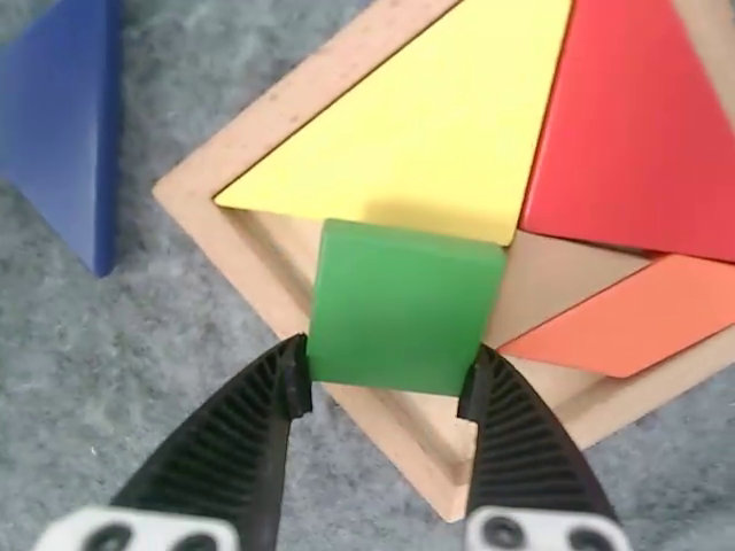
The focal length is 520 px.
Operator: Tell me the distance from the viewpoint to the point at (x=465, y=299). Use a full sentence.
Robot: The distance from the camera to the point at (x=465, y=299) is 11.1 centimeters.
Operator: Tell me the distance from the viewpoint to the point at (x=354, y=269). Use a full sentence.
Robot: The distance from the camera to the point at (x=354, y=269) is 10.8 centimeters.
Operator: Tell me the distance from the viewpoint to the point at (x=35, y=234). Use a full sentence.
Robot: The distance from the camera to the point at (x=35, y=234) is 13.0 centimeters.
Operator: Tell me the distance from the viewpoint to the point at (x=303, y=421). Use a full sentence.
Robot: The distance from the camera to the point at (x=303, y=421) is 15.0 centimeters.
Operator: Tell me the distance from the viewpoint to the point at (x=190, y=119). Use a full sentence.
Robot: The distance from the camera to the point at (x=190, y=119) is 12.5 centimeters.
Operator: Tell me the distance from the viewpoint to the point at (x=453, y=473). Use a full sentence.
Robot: The distance from the camera to the point at (x=453, y=473) is 14.7 centimeters.
